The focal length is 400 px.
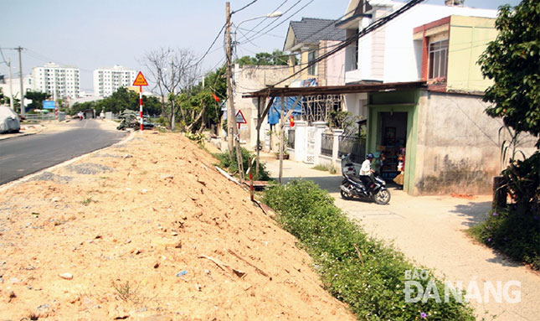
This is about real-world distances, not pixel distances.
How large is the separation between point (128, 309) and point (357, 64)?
22.4 m

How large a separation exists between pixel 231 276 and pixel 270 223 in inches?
173

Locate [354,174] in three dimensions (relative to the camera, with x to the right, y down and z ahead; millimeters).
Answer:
(2840, 478, 13383)

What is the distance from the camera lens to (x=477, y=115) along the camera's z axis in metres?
13.5

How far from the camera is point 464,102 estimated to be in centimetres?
1331

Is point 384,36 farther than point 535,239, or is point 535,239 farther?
point 384,36

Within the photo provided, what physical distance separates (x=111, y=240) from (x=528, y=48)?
25.5ft

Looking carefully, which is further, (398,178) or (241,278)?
(398,178)

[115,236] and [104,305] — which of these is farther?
[115,236]

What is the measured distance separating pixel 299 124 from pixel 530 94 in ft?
53.4

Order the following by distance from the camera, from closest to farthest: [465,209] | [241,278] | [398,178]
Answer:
[241,278] < [465,209] < [398,178]

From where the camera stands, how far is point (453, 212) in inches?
452

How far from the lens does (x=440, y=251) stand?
8281 millimetres

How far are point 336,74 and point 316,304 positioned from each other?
23.8 metres

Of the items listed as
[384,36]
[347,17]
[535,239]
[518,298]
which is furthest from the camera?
[347,17]

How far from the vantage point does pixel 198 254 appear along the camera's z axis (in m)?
4.71

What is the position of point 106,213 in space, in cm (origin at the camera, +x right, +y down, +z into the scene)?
(-227, 73, 554)

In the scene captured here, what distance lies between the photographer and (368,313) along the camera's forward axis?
501 centimetres

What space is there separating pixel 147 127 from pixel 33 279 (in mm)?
29325

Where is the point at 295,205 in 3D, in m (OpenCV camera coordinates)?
(0.62, 1.08, 9.52)

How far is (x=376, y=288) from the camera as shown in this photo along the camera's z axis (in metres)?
5.18

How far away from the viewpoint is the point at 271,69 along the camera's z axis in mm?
37812

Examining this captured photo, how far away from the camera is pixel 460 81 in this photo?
13672mm
